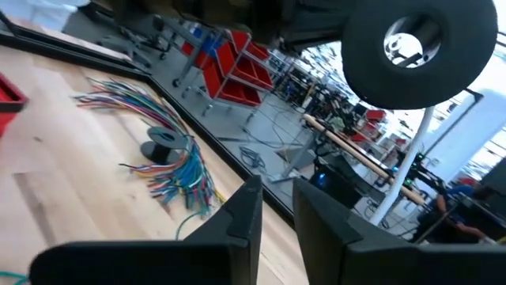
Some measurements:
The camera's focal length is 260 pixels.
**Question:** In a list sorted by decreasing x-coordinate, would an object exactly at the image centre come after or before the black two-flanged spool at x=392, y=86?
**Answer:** After

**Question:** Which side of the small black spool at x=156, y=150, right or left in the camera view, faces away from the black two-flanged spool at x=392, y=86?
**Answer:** Left

